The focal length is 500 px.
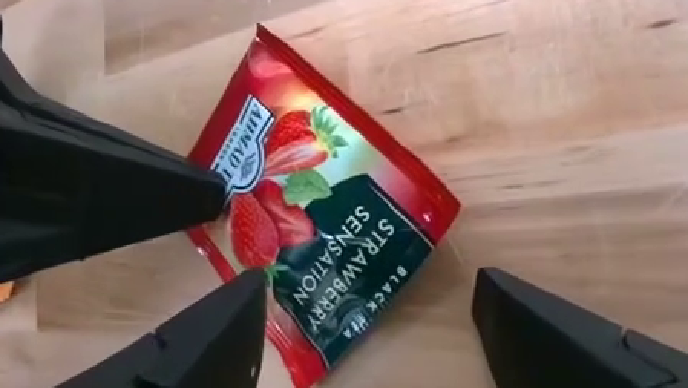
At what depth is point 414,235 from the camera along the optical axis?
113 mm

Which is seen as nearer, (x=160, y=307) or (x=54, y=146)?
(x=54, y=146)

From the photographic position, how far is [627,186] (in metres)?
0.10

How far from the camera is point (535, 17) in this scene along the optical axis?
0.11 m

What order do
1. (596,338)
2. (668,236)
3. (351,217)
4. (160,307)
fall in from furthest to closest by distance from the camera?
(160,307), (351,217), (668,236), (596,338)

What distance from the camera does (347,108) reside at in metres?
0.12

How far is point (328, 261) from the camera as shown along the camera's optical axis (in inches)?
4.84

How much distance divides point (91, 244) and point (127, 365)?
6.9 cm

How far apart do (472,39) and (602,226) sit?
1.92 inches

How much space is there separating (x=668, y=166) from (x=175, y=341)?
9.3cm

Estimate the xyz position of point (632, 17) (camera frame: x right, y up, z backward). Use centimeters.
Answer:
(5.7, 3.5, -9.9)

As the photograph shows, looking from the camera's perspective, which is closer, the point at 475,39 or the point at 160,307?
the point at 475,39

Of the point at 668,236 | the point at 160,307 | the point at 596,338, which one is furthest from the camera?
the point at 160,307

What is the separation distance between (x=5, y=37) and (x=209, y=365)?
7.68 inches

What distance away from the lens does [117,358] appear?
0.213 feet

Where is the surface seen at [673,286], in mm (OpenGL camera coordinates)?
(62, -17, -93)

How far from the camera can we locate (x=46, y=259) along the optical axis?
116 mm

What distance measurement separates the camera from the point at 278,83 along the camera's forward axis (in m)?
0.13

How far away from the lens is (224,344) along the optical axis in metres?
0.07

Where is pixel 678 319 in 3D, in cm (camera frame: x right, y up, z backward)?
(6.2, -2.3, -9.3)

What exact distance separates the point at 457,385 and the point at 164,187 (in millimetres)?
86

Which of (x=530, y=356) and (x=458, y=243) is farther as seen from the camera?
(x=458, y=243)

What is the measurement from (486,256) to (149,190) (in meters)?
0.08
